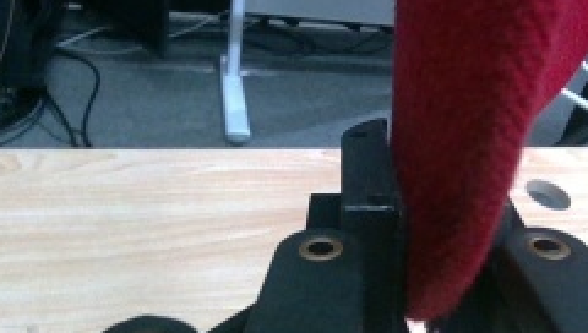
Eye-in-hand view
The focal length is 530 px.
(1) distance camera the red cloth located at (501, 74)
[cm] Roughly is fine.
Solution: 6 centimeters.
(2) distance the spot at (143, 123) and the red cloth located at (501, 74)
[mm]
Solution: About 1546 millimeters, straight-line.
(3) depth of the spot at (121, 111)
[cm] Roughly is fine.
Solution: Depth: 157 centimeters.
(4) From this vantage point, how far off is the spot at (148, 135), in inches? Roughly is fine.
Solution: I'd estimate 59 inches.
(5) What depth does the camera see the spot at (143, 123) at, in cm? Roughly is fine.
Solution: 154 centimeters or so.
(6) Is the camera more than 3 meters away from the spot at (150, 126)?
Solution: No.
